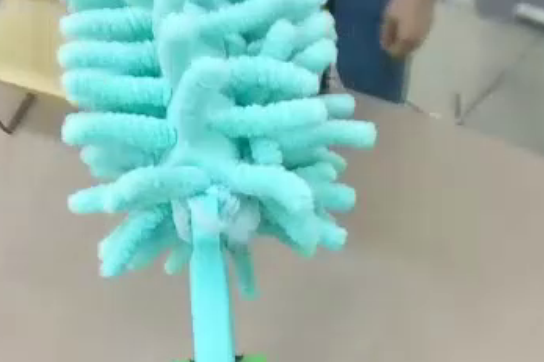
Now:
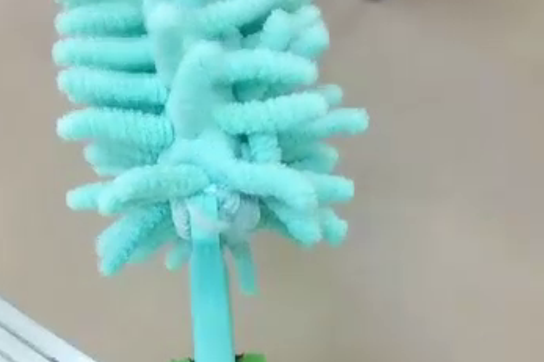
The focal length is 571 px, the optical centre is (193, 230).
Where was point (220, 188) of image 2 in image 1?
moved
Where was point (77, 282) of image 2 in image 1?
out of view
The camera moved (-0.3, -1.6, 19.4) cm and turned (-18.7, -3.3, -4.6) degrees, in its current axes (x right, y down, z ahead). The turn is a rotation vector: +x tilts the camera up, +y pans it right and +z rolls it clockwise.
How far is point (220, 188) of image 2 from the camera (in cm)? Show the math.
In image 1: it moved, so can't triangulate
Depth by eye ≈ 12.9 cm
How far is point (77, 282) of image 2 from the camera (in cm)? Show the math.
In image 1: out of view, so can't triangulate
Depth by eye ≈ 50.6 cm
